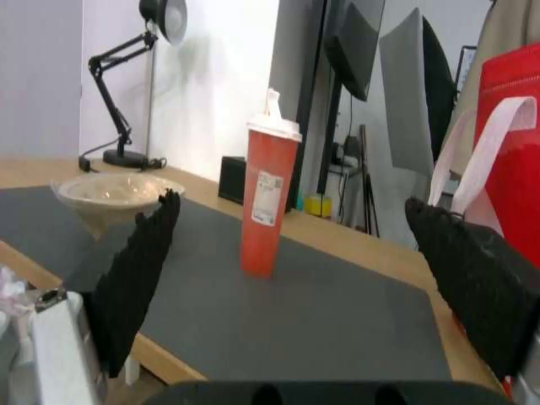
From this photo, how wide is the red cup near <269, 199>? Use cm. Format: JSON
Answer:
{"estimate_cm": 6.7}
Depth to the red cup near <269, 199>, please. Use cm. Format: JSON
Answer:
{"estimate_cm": 41.0}
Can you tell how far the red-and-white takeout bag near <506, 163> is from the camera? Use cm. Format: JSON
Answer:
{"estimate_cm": 25.7}
